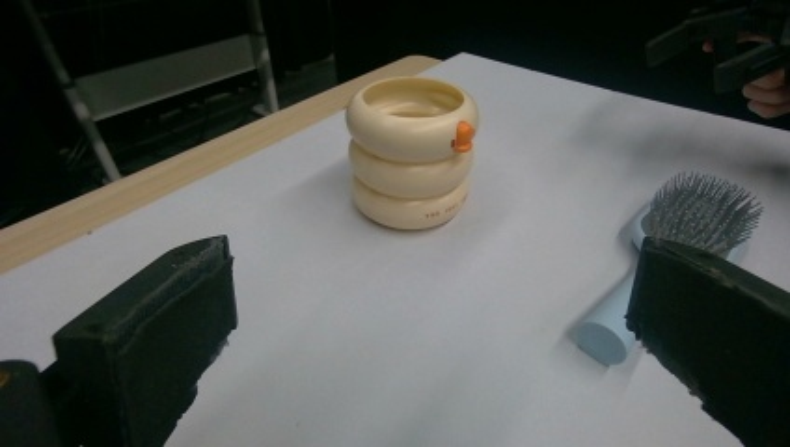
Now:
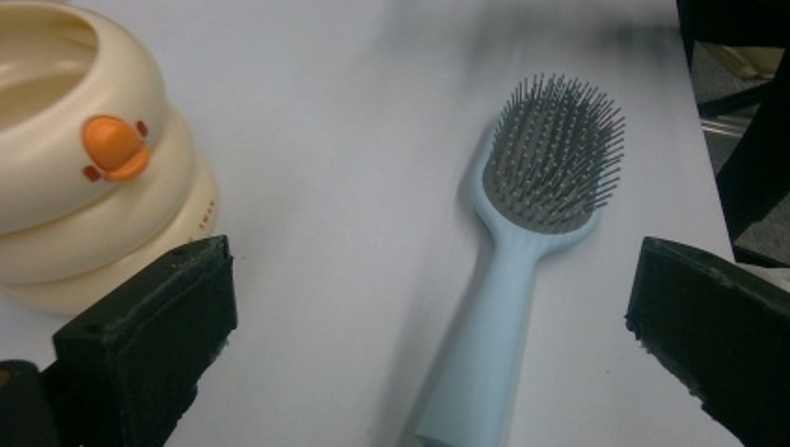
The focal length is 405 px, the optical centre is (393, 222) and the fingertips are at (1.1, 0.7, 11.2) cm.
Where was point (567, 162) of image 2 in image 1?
[705, 222]
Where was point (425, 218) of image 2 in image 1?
[593, 240]
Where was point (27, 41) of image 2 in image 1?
[418, 96]
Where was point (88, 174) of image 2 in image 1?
[452, 142]
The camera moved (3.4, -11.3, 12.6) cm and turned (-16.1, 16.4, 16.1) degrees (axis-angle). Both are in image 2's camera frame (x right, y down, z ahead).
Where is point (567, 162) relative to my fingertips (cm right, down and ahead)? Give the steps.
Same point in image 1: (705, 222)
Lens distortion: small
With the camera's turn undone = (705, 222) rotated by (16.1, -16.4, -16.1) degrees = (538, 50)
Disparity in y = 50 − 162 = -112 px
Pixels from centre = 50 − 222 = -172 px
Depth = (focal length × move down − pixels from centre × move ahead) / disparity = (405 × (-11.3) − (-172) × 12.6) / (-112) = (-4576.5 − (-2167.2)) / (-112) = -2409.3 / (-112) = 21.5 cm
Right of the camera = (x − centre x) × depth / focal length = (567 − 393) × 21.5 / 405 = 9.2 cm
Down from the camera = (y − centre y) × depth / focal length = (162 − 222) × 21.5 / 405 = -3.2 cm
From the fingertips = (right, down, depth) − fingertips = (9.2, -3.2, 21.5) − (1.1, 0.7, 11.2) = (8.1, -3.9, 10.3) cm
Between the fingers? no
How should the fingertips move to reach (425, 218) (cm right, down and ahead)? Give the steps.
Same point in image 1: (593, 240)
Lens distortion: small
With the camera's turn undone = (593, 240) rotated by (16.1, -16.4, -16.1) degrees = (451, 90)
Disparity in y = 90 − 218 = -128 px
Pixels from centre = 90 − 222 = -132 px
Depth = (focal length × move down − pixels from centre × move ahead) / disparity = (405 × (-11.3) − (-132) × 12.6) / (-128) = (-4576.5 − (-1663.2)) / (-128) = -2913.3 / (-128) = 22.8 cm
Right of the camera = (x − centre x) × depth / focal length = (425 − 393) × 22.8 / 405 = 1.8 cm
Down from the camera = (y − centre y) × depth / focal length = (218 − 222) × 22.8 / 405 = -0.2 cm
From the fingertips = (right, down, depth) − fingertips = (1.8, -0.2, 22.8) − (1.1, 0.7, 11.2) = (0.7, -0.9, 11.6) cm
Between the fingers? no
